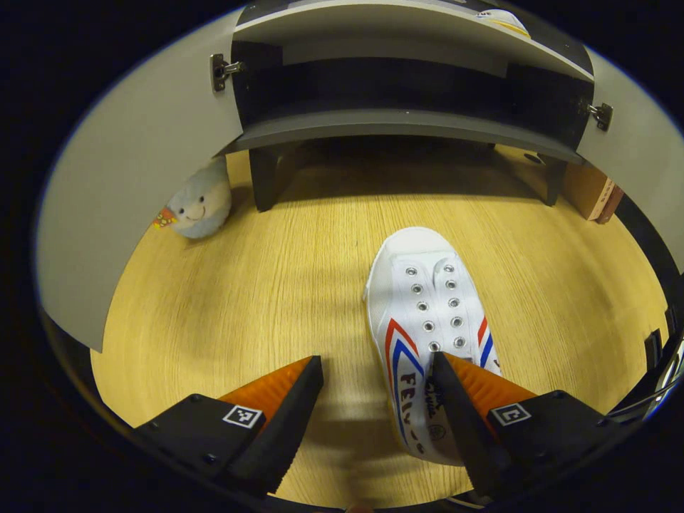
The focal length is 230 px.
the white canvas shoe at pixel <426, 313> depth value ... 15.1 cm
the surface at <278, 344> depth value ... 18.8 cm
the grey plush toy at pixel <200, 203> depth value ... 24.3 cm
the surface at <397, 130> depth value ... 20.9 cm
the surface at <258, 200> depth value ... 29.5 cm
the surface at <283, 400> depth value ... 9.3 cm
